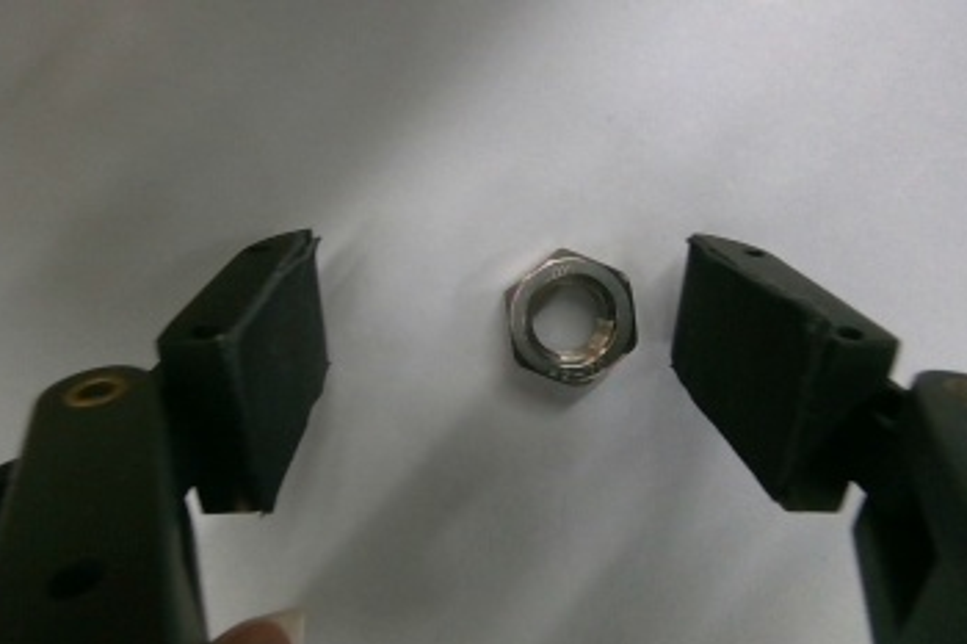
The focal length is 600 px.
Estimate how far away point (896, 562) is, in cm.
6.3
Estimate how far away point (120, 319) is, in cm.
11.1
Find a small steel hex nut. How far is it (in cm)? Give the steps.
Location: (567, 269)
Edges: (508, 323), (635, 309)
Apparent size = √((635 - 508)² + (323 - 309)²) = 128 px
Actual size ≈ 2.1 cm
Distance = focal length · actual size / apparent size = 600 · 2.1 / 128 = 9.8 cm
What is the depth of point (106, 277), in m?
0.110
